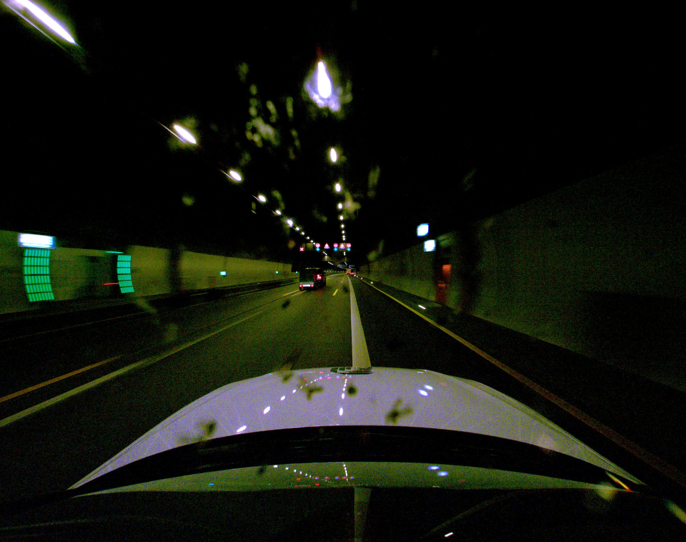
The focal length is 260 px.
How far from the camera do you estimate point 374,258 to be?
3844cm

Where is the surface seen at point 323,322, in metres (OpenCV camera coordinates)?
(-0.73, 1.55, 7.65)

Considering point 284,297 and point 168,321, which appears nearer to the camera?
point 168,321

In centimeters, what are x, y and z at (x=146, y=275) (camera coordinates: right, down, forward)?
(-1247, 40, 1593)

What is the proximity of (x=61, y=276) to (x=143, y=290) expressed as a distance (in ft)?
12.7

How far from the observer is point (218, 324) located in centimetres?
763

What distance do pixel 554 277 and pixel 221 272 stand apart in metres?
26.2

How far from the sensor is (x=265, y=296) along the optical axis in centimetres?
1578

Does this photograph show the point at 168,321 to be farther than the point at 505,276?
Yes

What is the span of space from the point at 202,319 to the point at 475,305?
896cm

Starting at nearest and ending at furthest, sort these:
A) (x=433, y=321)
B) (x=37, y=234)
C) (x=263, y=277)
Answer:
(x=433, y=321), (x=37, y=234), (x=263, y=277)

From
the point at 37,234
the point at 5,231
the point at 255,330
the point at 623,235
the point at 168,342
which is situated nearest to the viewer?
the point at 623,235

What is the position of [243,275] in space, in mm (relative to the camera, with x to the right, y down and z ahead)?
(-12432, 712, 30691)

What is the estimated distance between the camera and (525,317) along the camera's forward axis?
235 inches

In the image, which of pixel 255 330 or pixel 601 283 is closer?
pixel 601 283

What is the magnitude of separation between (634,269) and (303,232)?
38.9m

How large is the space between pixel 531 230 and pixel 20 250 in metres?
17.2

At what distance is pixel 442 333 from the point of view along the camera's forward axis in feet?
19.9

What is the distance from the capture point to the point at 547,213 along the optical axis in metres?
5.28

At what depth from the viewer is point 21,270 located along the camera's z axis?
990 cm

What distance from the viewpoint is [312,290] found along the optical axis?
66.1ft

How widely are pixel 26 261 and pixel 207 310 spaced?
23.7ft

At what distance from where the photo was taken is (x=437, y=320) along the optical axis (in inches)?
296
